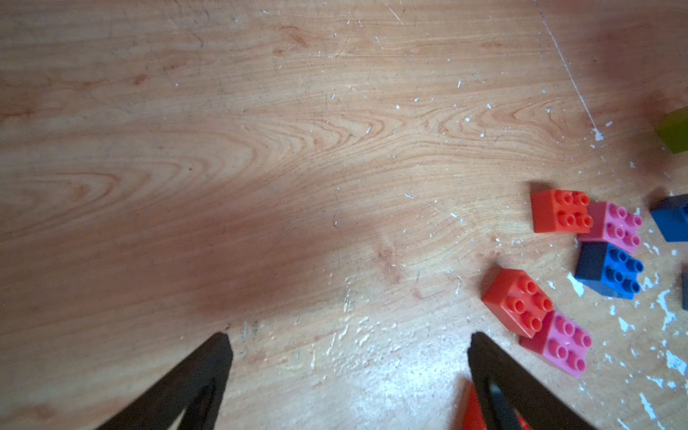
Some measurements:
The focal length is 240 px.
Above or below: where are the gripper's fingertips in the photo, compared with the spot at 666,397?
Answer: above
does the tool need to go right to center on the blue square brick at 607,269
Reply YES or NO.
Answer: YES
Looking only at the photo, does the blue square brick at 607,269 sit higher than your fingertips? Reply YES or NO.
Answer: YES
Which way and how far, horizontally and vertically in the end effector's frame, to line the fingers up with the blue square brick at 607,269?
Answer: 203 millimeters to the right, 36 millimeters down
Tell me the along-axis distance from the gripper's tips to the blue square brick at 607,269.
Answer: 84 millimeters
